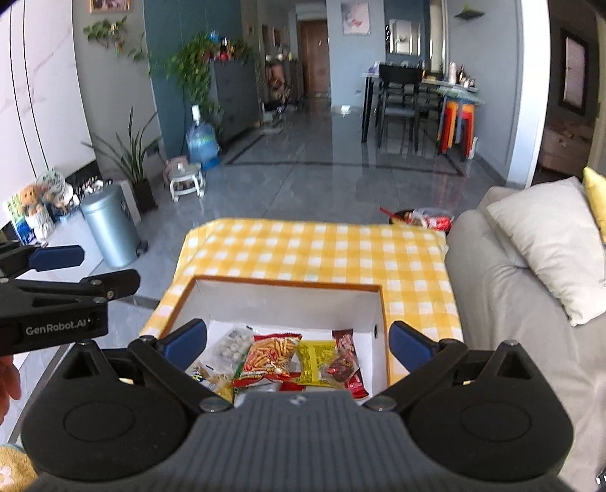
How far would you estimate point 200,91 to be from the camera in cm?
220.4

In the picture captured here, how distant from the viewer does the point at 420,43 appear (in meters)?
3.438

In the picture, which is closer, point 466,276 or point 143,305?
point 466,276

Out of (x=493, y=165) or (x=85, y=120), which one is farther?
(x=493, y=165)

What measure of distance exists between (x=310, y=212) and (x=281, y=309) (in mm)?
1238

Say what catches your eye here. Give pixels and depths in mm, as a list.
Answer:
- red-and-orange chip bag (267, 354): 346 mm
- white open-top box (288, 305): 441 mm

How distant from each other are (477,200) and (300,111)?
11.845 ft

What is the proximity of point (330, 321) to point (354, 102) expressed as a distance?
4.564 m

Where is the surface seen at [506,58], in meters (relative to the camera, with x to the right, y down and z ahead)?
(1.678, -1.600, 1.410)

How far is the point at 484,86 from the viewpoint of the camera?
191.5cm

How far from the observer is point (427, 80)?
2.293 metres

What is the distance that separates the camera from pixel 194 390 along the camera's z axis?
2.41 inches

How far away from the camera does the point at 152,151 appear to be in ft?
6.624

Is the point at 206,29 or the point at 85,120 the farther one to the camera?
the point at 206,29

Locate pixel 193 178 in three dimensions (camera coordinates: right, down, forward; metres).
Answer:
(-0.749, -0.545, 1.863)

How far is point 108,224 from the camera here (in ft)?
3.807

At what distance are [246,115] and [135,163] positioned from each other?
1.873m

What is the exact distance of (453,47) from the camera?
7.950 ft
